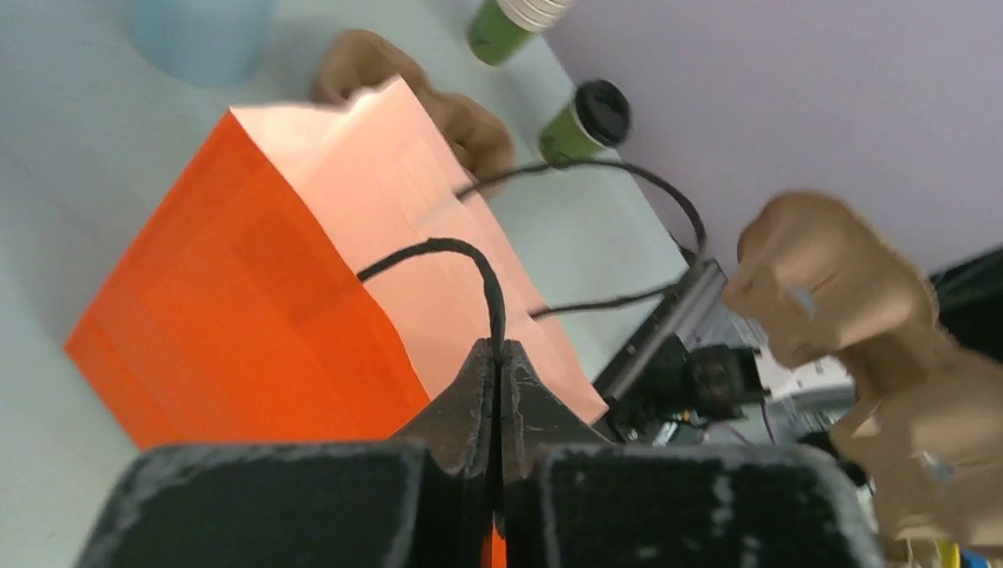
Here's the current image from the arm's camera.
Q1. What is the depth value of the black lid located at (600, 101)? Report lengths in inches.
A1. 24.8 in

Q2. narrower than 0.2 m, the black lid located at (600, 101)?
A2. Yes

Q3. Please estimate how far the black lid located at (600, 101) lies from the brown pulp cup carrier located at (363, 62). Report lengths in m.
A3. 0.286 m

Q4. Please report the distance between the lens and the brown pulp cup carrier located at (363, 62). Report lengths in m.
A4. 0.514 m

